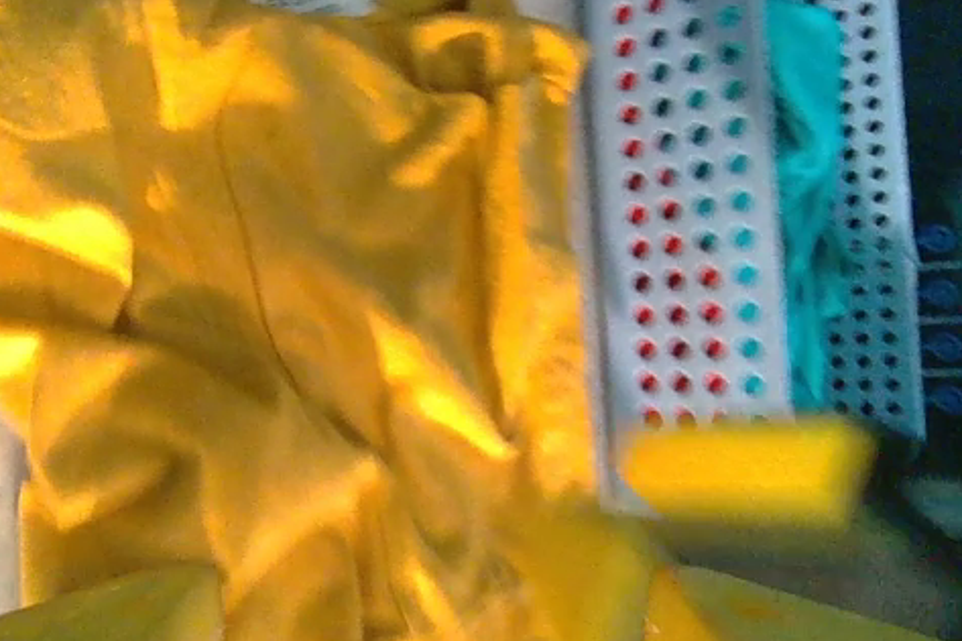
1. need to line the fingers up with the white basket at pixel x=696, y=135, which way, left or right?
right
2. How far in front of the tool tip does the white basket at pixel x=696, y=135 sit along the tool axis, ignoring sideways offset? In inches, please. Say it as you would aloud.
ten inches
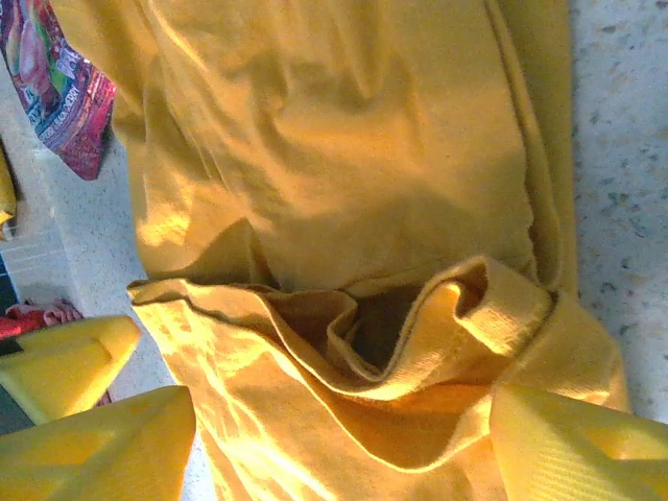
3. need to line the fingers up with the magenta packet at pixel x=52, y=85, which way, left or right?
left
4. How far in front of the tool tip does the magenta packet at pixel x=52, y=85 sit along the tool axis, ignoring sideways offset? In inches, please. Say it as you would aloud.
eight inches
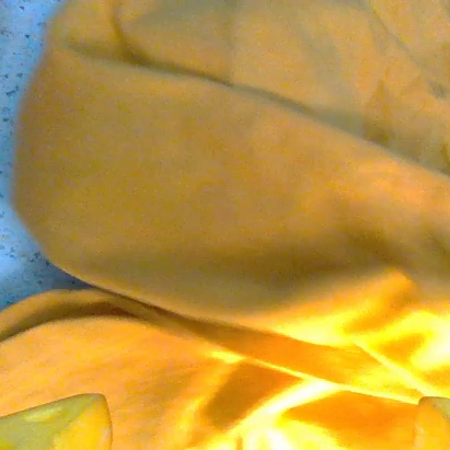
5. How far in front of the tool tip does the yellow t-shirt at pixel x=266, y=197 sit along the tool axis, ignoring sideways offset? In inches, please. Say it as you would aloud.
three inches
